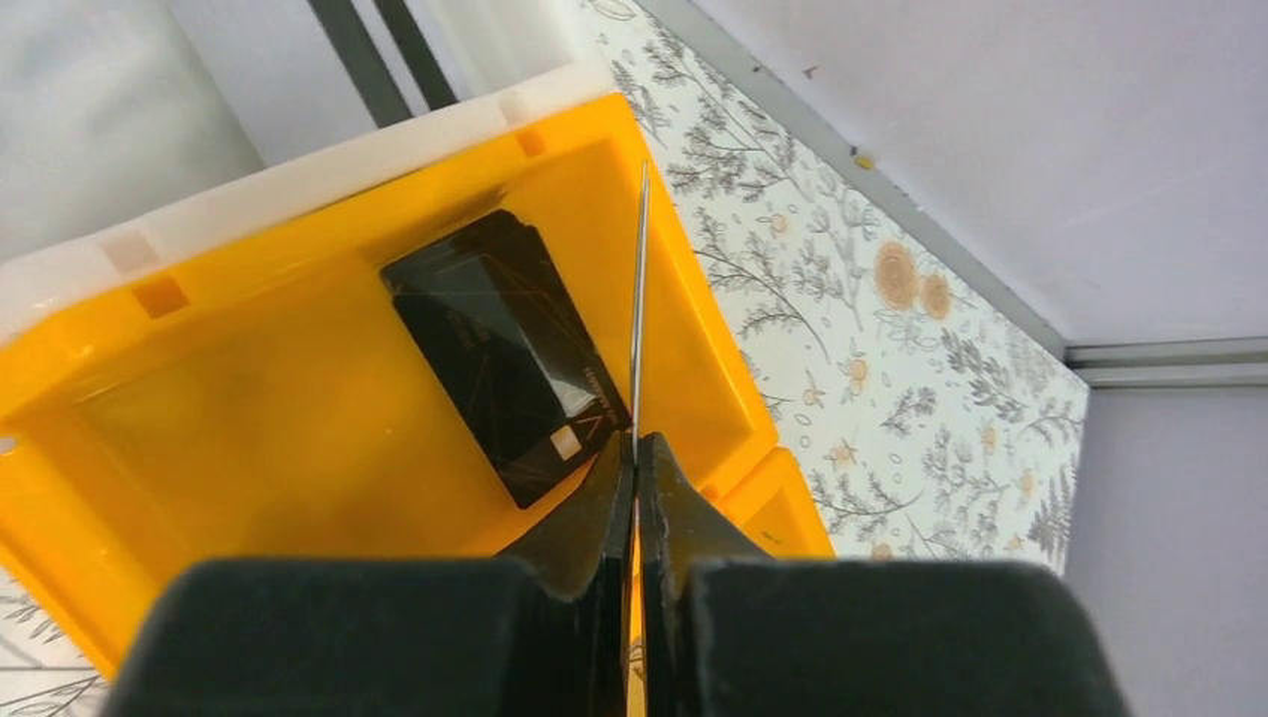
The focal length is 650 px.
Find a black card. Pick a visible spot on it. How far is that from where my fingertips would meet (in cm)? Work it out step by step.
Where the fingertips would meet: pixel (636, 445), depth ≈ 14.9 cm
Black card: pixel (500, 351), depth ≈ 23.0 cm
Ahead = object depth - fingertip depth = 23.0 - 14.9 = 8.1 cm
Right of the fingertips ≈ -4.9 cm
Down from the fingertips ≈ -2.3 cm
Distance = √(ahead² + right² + down²) = √(8.1² + (-4.9)² + (-2.3)²) = 9.7 cm
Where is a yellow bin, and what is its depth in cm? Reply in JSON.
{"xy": [299, 450], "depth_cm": 20.2}
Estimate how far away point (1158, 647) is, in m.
0.432
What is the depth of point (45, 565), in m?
0.145
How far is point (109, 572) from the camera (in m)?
0.144
